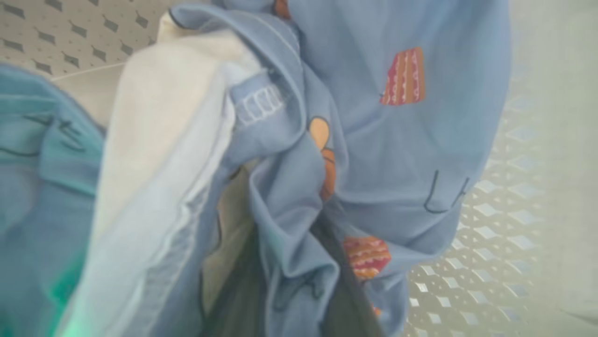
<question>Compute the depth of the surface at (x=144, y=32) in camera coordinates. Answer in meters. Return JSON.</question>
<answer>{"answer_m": 0.102}</answer>
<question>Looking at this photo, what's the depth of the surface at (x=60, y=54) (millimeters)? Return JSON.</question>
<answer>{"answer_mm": 94}</answer>
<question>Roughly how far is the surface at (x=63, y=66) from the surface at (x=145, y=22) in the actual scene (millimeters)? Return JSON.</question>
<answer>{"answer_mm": 45}</answer>
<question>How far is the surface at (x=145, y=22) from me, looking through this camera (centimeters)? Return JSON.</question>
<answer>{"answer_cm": 9.7}</answer>
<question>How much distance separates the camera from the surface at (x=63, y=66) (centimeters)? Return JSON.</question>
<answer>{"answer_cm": 10.0}</answer>
